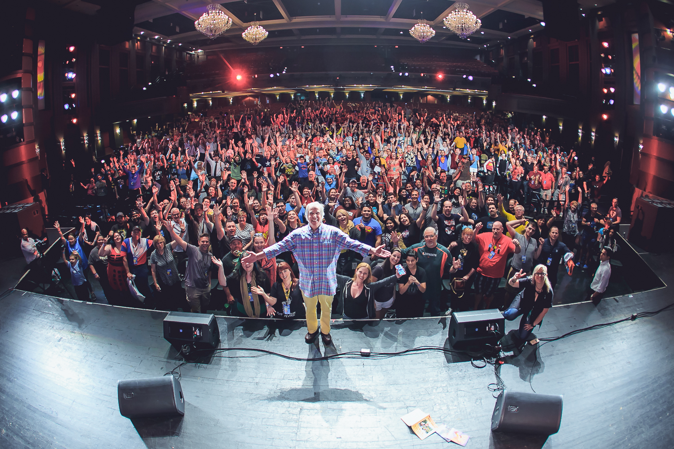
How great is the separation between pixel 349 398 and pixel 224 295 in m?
2.13

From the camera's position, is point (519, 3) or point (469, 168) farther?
point (519, 3)

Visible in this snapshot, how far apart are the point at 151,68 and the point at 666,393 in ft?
53.9

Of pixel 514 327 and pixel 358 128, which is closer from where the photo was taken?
pixel 514 327

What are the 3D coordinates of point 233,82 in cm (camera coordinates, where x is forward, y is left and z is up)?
(1689, 487, 668)

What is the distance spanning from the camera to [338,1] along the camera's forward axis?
35.1 feet

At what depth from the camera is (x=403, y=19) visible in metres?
13.0

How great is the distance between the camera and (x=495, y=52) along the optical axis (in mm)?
17797

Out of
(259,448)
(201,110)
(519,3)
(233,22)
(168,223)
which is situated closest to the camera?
(259,448)

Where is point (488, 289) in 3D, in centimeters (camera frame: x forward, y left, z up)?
(392, -165, -71)

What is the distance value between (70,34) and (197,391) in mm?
9481

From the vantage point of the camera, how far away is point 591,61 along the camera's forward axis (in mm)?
9281

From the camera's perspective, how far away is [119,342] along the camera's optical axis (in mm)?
3334

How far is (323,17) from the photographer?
12914 mm

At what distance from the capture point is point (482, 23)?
45.3 ft

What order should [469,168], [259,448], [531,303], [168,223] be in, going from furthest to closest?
[469,168] > [168,223] > [531,303] > [259,448]

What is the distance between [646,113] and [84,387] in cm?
968

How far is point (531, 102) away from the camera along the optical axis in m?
13.3

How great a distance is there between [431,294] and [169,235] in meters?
3.62

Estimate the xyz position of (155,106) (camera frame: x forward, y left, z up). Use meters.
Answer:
(12.97, 6.54, 4.27)

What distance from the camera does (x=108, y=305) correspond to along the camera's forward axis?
12.9 ft

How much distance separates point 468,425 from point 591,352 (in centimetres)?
151

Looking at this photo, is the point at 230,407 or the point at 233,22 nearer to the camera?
the point at 230,407
